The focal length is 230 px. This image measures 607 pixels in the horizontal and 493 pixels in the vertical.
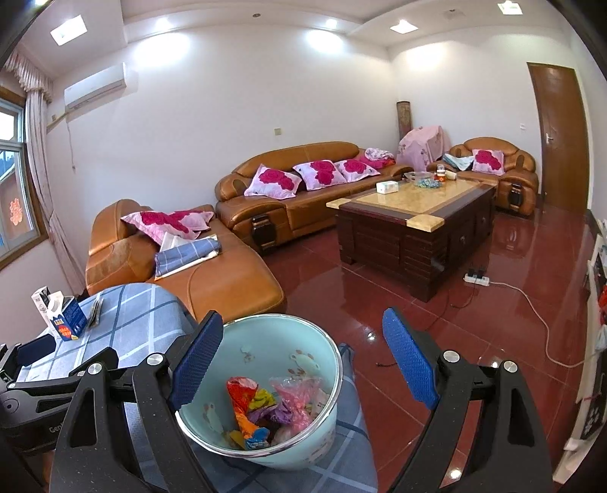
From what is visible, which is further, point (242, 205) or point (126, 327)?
point (242, 205)

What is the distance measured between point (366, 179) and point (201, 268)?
2020mm

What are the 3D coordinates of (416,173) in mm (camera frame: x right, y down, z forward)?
(989, -642, 1757)

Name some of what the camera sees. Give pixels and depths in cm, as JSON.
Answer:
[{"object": "red floor", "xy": [474, 322], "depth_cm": 86.9}, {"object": "worktop", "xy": [125, 314], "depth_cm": 38.5}]

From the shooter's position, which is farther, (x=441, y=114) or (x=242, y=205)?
(x=441, y=114)

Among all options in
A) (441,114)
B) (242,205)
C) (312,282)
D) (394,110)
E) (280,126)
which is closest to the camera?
(312,282)

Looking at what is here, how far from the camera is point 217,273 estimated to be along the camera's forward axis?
99.2cm

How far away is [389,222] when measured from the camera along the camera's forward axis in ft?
3.770

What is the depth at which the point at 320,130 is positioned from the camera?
9.859 ft

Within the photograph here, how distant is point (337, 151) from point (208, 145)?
1.593 meters

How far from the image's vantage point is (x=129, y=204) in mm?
1484

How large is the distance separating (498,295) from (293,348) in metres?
1.272

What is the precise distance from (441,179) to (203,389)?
1943 millimetres

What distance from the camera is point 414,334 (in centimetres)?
8.8

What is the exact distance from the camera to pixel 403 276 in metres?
1.203

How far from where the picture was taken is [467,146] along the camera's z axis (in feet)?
8.306

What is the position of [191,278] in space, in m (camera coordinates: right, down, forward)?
(-0.498, 0.134, 0.985)

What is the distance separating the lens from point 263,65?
235.2 cm
